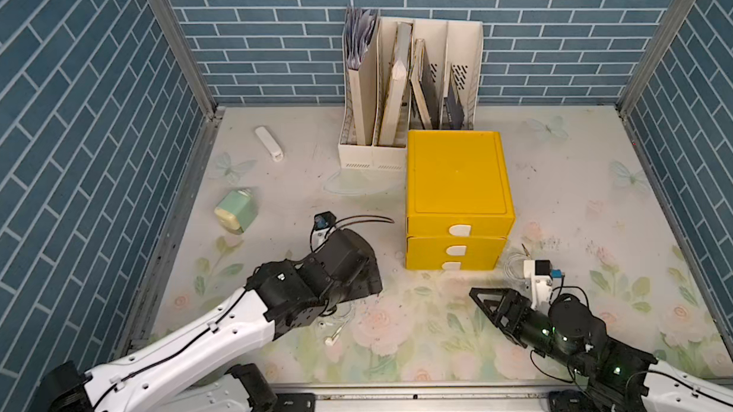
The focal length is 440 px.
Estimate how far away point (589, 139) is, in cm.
119.0
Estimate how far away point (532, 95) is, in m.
1.251
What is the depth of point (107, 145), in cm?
83.8
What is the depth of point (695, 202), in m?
0.989
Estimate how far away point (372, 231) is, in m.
0.996
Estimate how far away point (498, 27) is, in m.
1.075
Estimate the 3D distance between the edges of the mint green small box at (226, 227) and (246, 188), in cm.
9.3
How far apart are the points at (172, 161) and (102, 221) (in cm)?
28.8
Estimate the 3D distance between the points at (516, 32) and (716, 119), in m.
0.472
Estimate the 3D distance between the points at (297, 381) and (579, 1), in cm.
100.5
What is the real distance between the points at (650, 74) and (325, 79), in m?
0.874
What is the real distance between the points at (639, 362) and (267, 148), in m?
0.878
